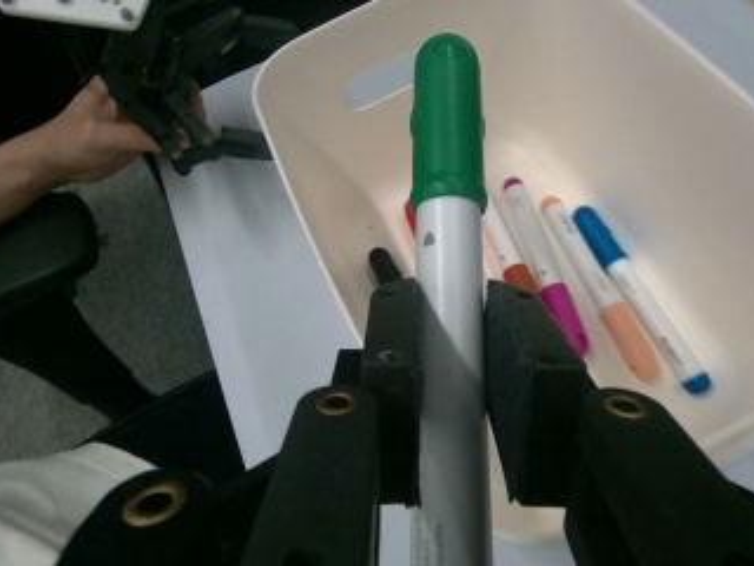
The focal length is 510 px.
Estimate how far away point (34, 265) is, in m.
0.379
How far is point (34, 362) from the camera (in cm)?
47.7
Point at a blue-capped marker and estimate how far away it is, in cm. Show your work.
Position in the image: (677, 352)
Endpoints: (579, 208), (703, 391)
Size in pixels = sqrt((703 - 579)^2 + (391 - 208)^2) = 221 px
Physical size: about 13.2 cm
Depth = focal length * physical size / size in pixels = 510 * 13.2 / 221 = 30.5 cm
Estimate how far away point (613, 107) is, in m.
0.285
